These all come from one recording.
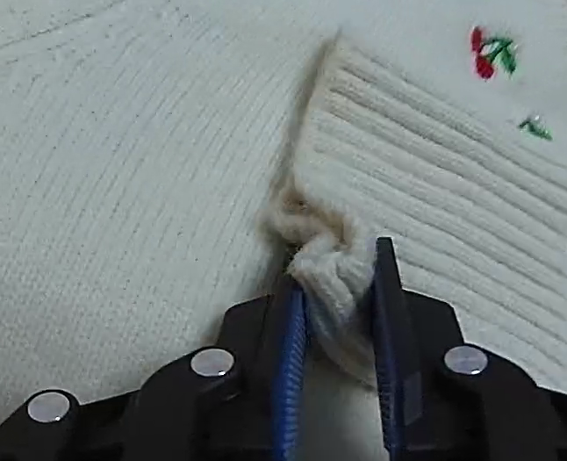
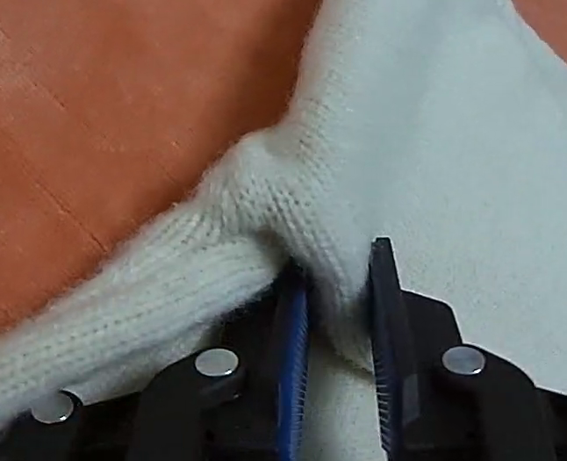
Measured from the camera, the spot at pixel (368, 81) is 130 mm away.
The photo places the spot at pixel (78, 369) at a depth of 83 mm.
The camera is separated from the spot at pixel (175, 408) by 72 mm.
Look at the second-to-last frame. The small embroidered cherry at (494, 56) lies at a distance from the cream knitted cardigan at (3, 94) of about 157 mm.
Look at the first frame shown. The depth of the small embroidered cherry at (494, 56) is 174 mm.
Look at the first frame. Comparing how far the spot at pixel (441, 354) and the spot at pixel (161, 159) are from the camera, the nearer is the spot at pixel (441, 354).
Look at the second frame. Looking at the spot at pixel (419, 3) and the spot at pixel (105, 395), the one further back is the spot at pixel (419, 3).
